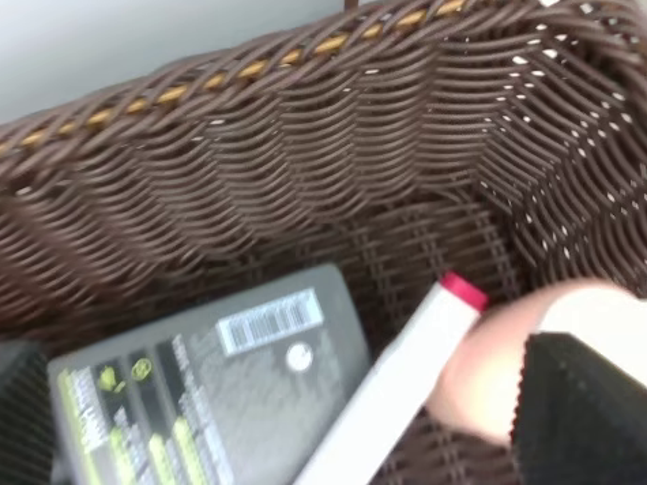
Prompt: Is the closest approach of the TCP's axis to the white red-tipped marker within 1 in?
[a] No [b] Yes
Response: a

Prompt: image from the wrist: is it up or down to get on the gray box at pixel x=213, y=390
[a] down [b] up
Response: a

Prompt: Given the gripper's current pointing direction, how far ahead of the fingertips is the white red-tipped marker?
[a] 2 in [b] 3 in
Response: b

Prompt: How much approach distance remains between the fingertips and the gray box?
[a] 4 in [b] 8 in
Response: a

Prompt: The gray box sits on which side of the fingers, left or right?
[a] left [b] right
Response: a

